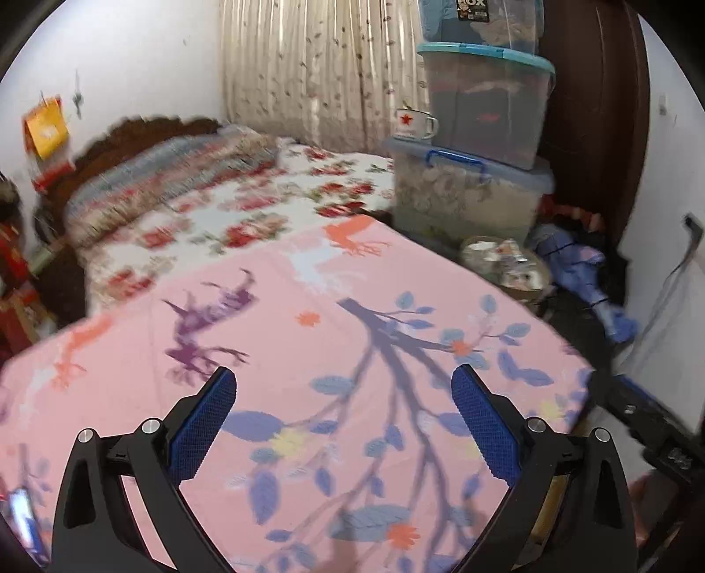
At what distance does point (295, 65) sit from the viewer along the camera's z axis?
1.247 meters

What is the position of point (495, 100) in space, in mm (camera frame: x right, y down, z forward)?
(367, -479, 456)

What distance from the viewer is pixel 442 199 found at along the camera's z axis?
2.132 feet

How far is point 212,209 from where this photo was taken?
3.222ft

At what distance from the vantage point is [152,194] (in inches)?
42.40

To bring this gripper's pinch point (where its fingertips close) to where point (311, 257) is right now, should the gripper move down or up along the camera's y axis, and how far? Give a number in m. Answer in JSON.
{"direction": "up", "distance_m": 0.108}

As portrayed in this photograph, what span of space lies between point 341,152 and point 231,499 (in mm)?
1731

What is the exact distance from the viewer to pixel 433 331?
347 millimetres

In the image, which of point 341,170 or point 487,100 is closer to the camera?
point 487,100

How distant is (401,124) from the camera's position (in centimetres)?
60.4

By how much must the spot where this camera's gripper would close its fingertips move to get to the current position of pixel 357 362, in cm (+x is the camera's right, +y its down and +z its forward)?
(1.4, 4.4, 18.0)

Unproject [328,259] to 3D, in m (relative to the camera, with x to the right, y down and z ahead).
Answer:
(-0.032, -0.068, 0.503)

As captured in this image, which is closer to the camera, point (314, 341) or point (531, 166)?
point (314, 341)

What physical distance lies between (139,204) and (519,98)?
1.580m

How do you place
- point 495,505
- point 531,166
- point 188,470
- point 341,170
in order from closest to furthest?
point 188,470, point 495,505, point 531,166, point 341,170

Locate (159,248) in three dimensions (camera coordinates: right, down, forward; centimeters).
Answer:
(-62.8, -15.9, 74.4)

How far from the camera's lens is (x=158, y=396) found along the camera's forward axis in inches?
10.16

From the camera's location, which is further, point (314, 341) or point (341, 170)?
point (341, 170)

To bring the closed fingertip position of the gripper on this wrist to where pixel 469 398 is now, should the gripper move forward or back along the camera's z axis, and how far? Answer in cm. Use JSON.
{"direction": "back", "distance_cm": 3.7}

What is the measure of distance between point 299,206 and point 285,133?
3.843 ft

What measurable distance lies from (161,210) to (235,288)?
1.047m

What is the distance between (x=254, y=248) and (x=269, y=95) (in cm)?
159.2

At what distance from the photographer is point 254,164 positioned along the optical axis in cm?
138.0

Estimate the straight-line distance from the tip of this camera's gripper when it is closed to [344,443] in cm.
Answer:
14.8

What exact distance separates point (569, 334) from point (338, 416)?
76.1cm

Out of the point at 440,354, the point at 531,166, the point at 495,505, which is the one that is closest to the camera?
the point at 495,505

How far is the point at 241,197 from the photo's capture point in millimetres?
1071
